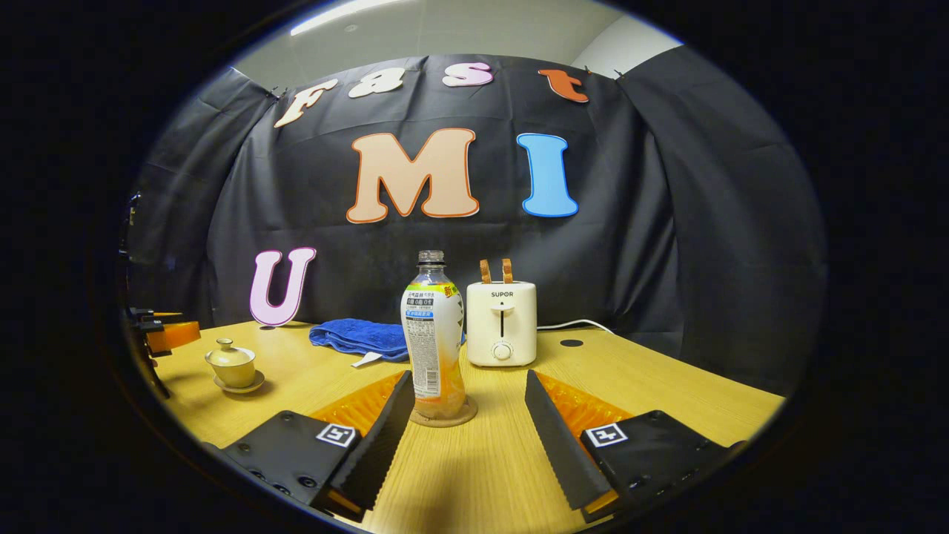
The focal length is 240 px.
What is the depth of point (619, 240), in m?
0.57
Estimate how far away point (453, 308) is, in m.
0.22
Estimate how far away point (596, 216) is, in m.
0.58
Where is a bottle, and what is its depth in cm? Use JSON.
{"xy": [434, 334], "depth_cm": 20.8}
